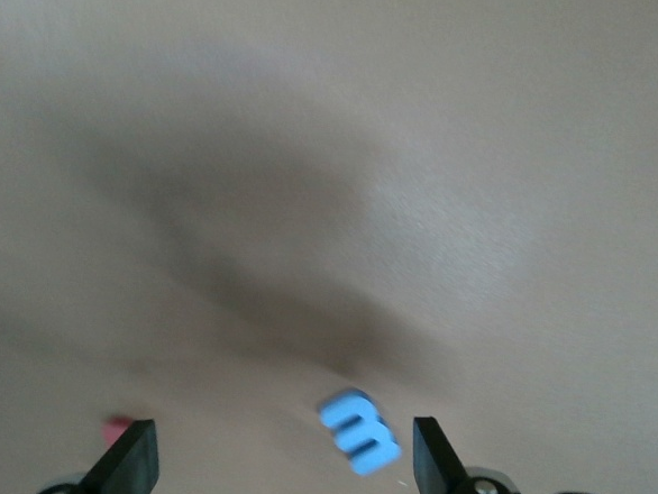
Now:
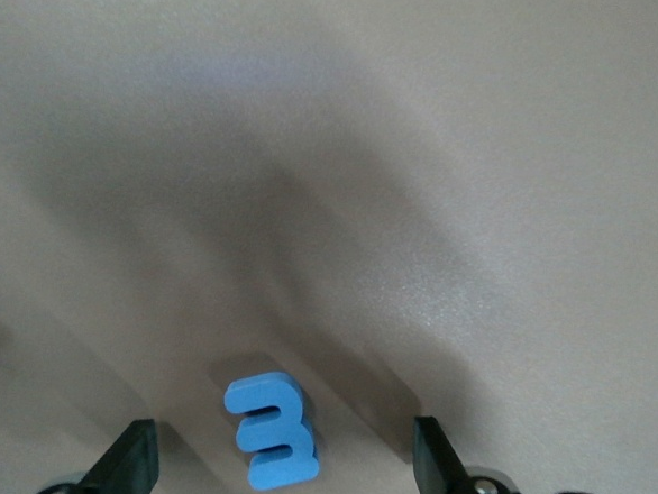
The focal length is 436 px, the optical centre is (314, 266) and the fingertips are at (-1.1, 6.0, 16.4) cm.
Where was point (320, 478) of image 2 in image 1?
[404, 456]
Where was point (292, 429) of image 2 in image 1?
[374, 428]
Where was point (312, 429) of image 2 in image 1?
[388, 424]
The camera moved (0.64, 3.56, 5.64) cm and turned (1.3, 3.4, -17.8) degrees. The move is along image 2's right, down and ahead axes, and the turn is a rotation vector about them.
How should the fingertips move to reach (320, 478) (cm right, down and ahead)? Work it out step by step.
Same point in image 1: (404, 456)
Lens distortion: small
With the camera's turn undone = (404, 456) rotated by (-1.3, -3.4, 17.8) degrees = (315, 481)
Disparity in x = 315 - 320 = -5 px, too small to triangulate
Depth ≈ 14.7 cm
Right of the camera = (x - centre x) · depth / focal length = (320 - 314) · 14.7 / 436 = 0.2 cm
Down from the camera = (y - centre y) · depth / focal length = (478 - 266) · 14.7 / 436 = 7.1 cm
From the fingertips = (right, down, depth) - fingertips = (0.2, 7.1, 14.7) - (-1.1, 6.0, 16.4) = (1.3, 1.1, -1.7) cm
Would the fingertips close on that exact spot? maybe
